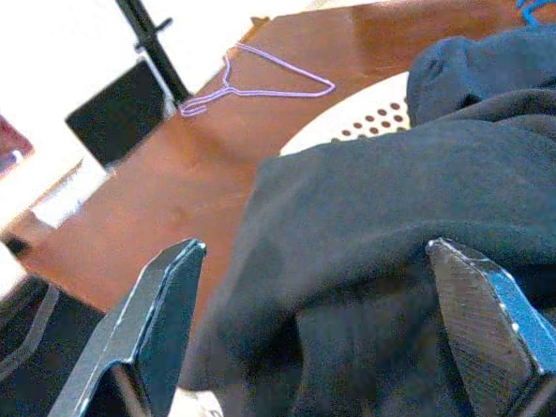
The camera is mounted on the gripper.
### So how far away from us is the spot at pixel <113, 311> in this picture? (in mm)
I'd say 77 mm.

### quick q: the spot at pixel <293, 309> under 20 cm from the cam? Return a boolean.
true

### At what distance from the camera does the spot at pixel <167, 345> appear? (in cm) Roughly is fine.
Close to 8 cm.

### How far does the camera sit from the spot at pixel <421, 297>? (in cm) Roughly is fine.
I'd say 11 cm.

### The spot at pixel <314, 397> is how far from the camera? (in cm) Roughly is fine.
Its depth is about 12 cm.

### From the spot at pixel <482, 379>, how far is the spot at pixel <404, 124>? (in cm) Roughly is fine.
Straight line: 26 cm.

